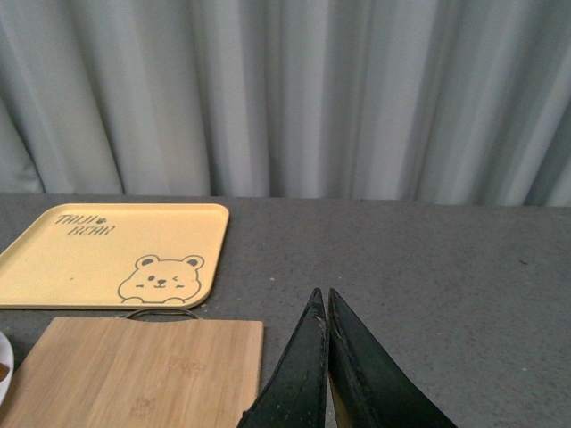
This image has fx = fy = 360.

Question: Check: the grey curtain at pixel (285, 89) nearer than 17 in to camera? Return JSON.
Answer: {"value": false}

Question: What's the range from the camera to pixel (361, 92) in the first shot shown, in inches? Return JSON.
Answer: {"value_in": 23}

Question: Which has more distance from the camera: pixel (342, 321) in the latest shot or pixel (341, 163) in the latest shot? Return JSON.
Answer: {"value": "pixel (341, 163) in the latest shot"}

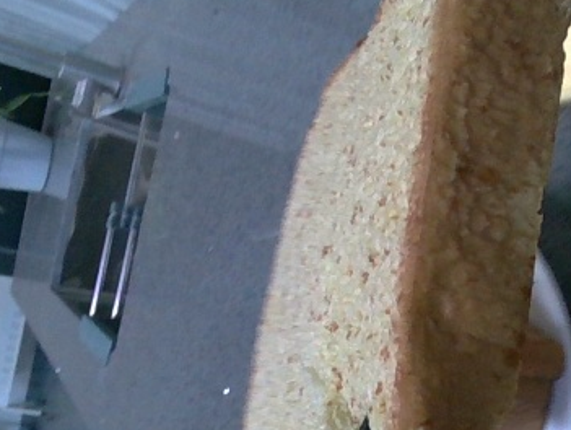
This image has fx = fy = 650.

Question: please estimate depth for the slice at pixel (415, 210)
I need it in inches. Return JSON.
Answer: {"value_in": 3}

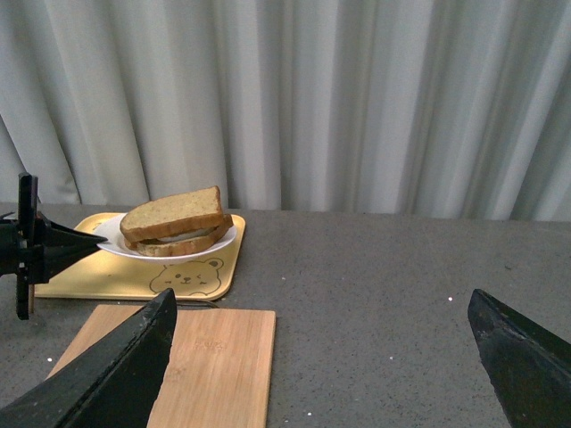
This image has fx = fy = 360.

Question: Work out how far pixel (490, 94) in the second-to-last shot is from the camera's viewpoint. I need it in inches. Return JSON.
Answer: {"value_in": 3}

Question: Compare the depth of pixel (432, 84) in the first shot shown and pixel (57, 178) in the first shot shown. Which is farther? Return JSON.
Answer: {"value": "pixel (57, 178) in the first shot shown"}

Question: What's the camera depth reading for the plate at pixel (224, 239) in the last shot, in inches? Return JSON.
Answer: {"value_in": 21}

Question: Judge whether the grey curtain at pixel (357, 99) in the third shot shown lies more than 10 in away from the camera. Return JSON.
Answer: {"value": true}

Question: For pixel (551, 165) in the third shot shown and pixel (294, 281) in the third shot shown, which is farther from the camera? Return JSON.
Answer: {"value": "pixel (551, 165) in the third shot shown"}

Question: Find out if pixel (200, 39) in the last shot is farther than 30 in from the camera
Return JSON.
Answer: {"value": false}

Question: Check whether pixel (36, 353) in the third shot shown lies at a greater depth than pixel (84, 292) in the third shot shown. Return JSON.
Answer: {"value": false}

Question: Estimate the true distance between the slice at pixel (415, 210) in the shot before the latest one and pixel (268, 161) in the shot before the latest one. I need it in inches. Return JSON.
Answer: {"value_in": 18}

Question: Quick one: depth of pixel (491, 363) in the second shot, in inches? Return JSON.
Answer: {"value_in": 3}

